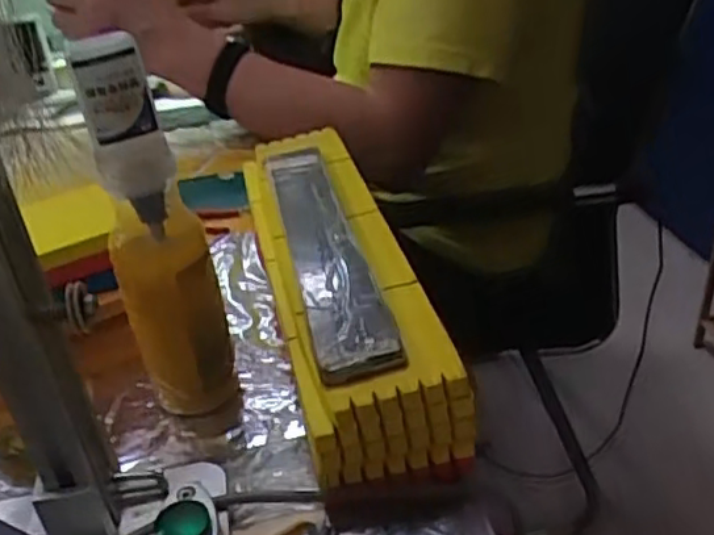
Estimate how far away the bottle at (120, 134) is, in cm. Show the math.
Edge pixels: (94, 35), (160, 238)
Physical span: about 10.9 cm
Apparent span = sqrt((160 - 94)^2 + (238 - 35)^2) = 213 px
Focal length: about 770 px
Depth = focal length * physical span / apparent span = 770 * 10.9 / 213 = 39.4 cm
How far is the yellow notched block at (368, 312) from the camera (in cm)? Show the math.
Edge pixels: (321, 129), (407, 475)
Physical span: about 23.6 cm
Apparent span = sqrt((407 - 321)^2 + (475 - 129)^2) = 357 px
Depth = focal length * physical span / apparent span = 770 * 23.6 / 357 = 50.9 cm
